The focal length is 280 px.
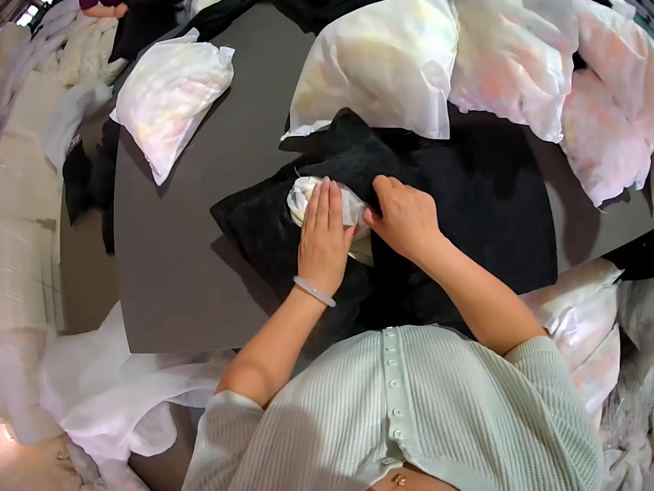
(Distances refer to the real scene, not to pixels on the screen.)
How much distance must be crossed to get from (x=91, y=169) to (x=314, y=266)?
5.442ft

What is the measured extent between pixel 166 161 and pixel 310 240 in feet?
1.55

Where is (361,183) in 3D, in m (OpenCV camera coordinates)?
(0.047, -0.083, 0.369)

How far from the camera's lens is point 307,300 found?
371 mm

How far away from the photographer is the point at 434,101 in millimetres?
399

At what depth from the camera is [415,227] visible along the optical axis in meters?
0.33

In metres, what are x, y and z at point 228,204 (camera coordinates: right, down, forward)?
(-0.178, -0.075, 0.479)

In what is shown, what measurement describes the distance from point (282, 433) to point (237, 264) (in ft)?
1.24

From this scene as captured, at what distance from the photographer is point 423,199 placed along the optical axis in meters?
0.34

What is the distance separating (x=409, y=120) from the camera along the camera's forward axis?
44.4 centimetres

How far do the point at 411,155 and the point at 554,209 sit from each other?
13.95 inches

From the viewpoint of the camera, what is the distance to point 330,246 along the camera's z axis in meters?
0.37

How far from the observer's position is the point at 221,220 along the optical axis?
19.27 inches

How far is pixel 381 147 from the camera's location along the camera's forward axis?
426 millimetres

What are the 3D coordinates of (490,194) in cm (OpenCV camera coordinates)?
(33.2, -10.5, 48.8)

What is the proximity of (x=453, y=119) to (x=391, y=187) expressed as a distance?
335 mm

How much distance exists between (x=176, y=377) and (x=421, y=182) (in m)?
1.27

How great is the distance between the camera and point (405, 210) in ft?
1.08
